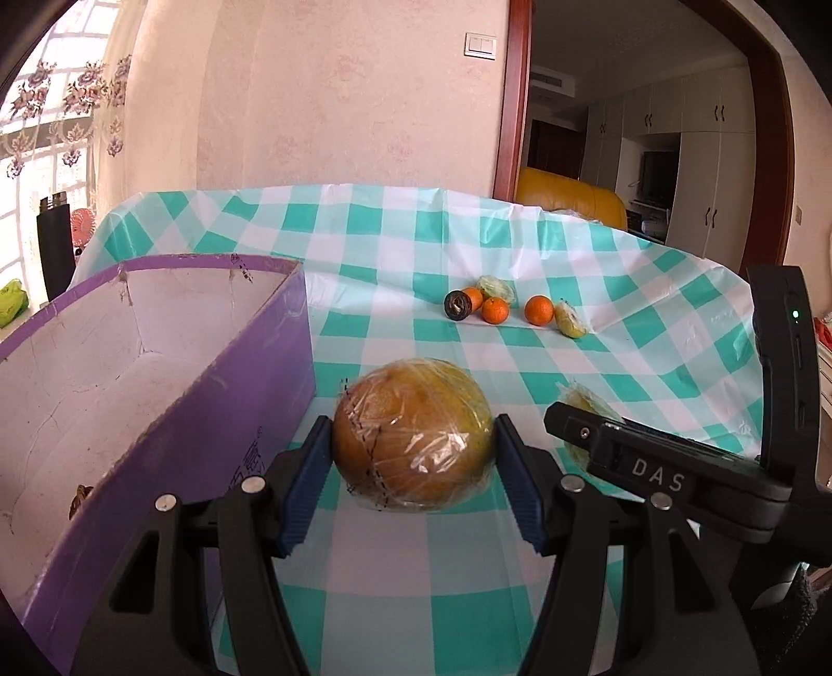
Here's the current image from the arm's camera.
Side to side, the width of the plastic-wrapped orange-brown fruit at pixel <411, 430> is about 5.4 cm.
